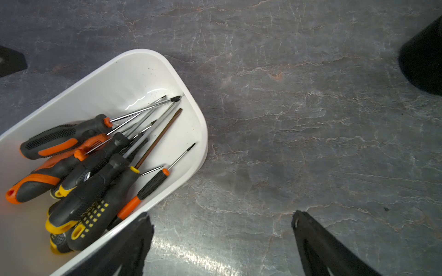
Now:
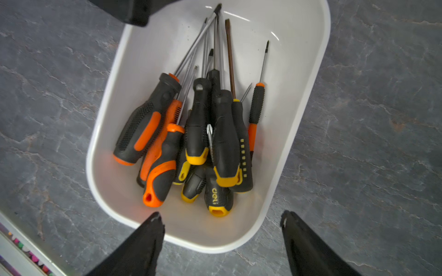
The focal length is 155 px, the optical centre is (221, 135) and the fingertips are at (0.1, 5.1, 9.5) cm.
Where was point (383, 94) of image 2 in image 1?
[255, 60]
